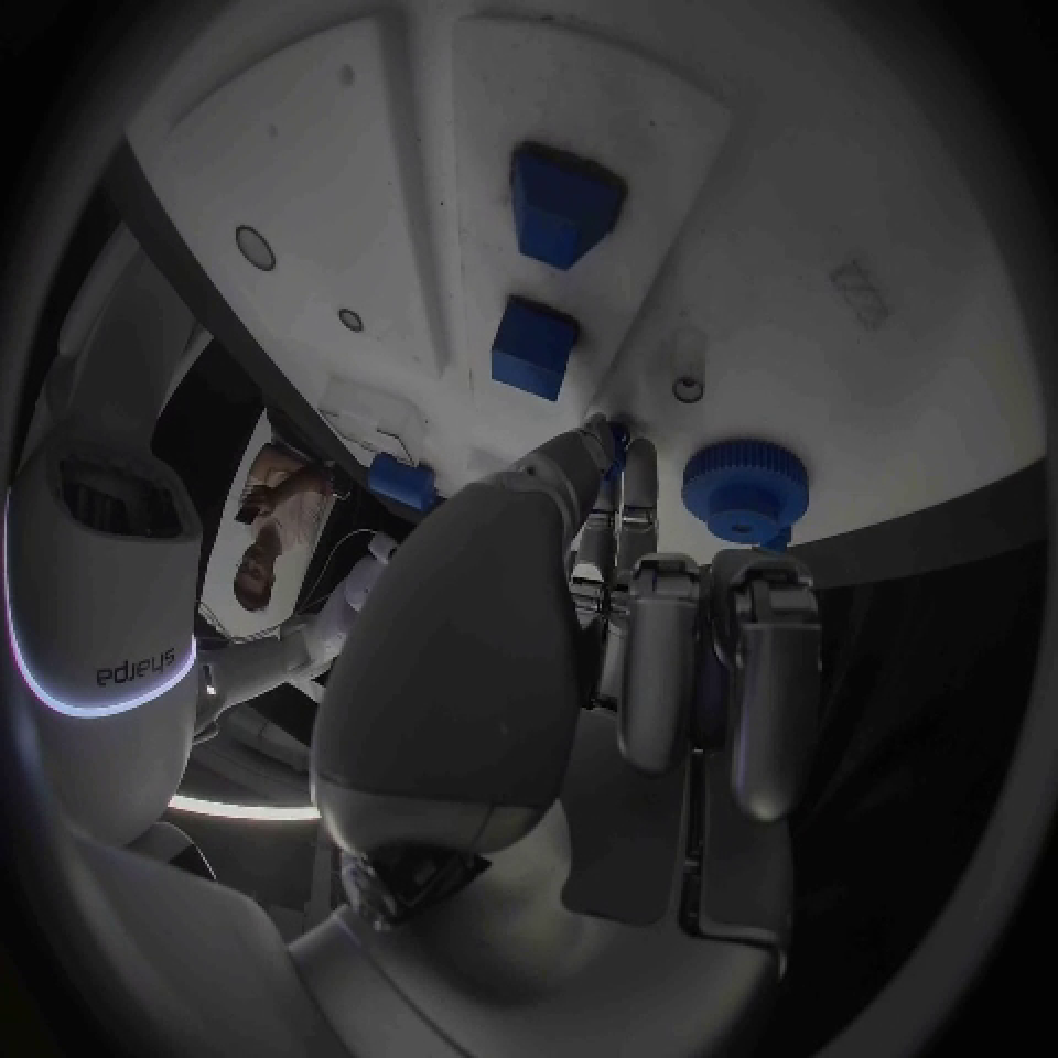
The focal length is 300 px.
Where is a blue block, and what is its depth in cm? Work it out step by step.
Pixel: (530, 351)
Edge pixels: (496, 336), (567, 360)
Apparent span = sqrt((567 - 496)**2 + (360 - 336)**2) = 75 px
Real span ~ 2.1 cm
Distance = focal length * real span / apparent span = 300 * 2.1 / 75 = 8.4 cm
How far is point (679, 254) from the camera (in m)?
0.060
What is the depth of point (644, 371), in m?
0.101
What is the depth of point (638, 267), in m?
0.061
